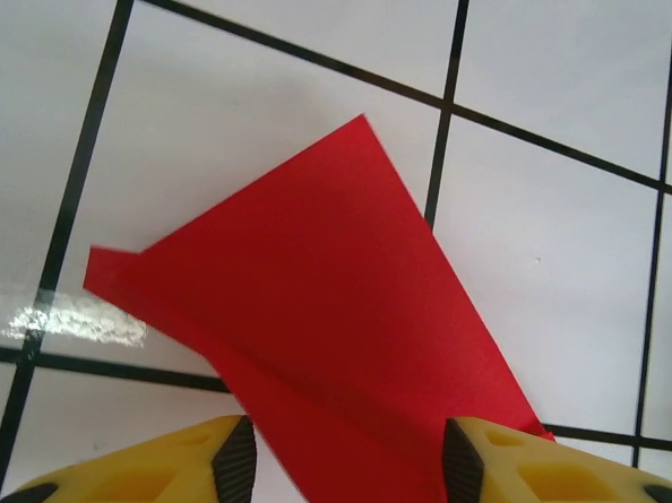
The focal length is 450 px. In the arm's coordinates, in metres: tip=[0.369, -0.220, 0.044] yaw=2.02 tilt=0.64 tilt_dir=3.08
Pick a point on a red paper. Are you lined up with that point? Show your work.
Red paper: pixel (322, 339)
Spot straight below the gripper: (304, 403)
Error right in the picture ≈ 0.005 m
Error up in the picture ≈ 0.019 m
Picture right, in the arm's axes = (cos(yaw), sin(yaw)) = (cos(2.02), sin(2.02)) = (-0.434, 0.901)
Picture up, in the arm's axes = (-sin(yaw), cos(yaw)) = (-0.901, -0.434)
Move = error right × picture right + error up × picture up = 0.005 × (-0.434, 0.901) + 0.019 × (-0.901, -0.434) = (-0.019, -0.004) m
Goal = tip + move = (0.369, -0.220) + (-0.019, -0.004) = (0.350, -0.224) m
Distance to move = √((-0.019)² + (-0.004)²) = 0.019 m
Lined up (within 0.02 m)? 0.019 < 0.02, so yes
